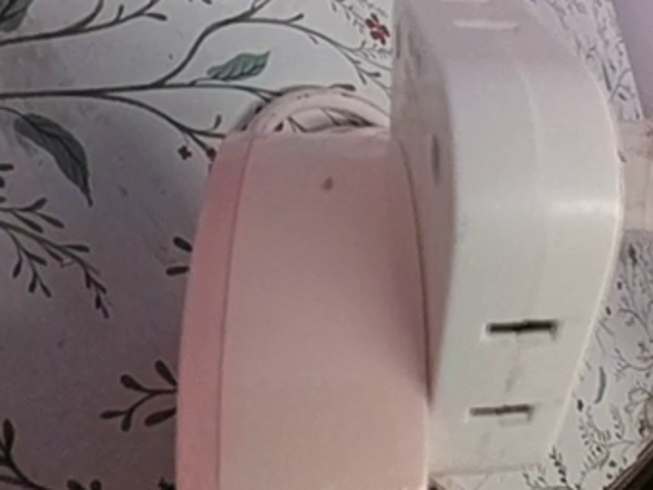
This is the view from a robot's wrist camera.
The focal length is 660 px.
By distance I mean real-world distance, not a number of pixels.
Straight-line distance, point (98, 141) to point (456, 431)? 4.7 inches
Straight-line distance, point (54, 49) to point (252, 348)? 4.6 inches
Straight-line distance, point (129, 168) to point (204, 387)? 4.2 inches
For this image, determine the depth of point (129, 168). 6.3 inches
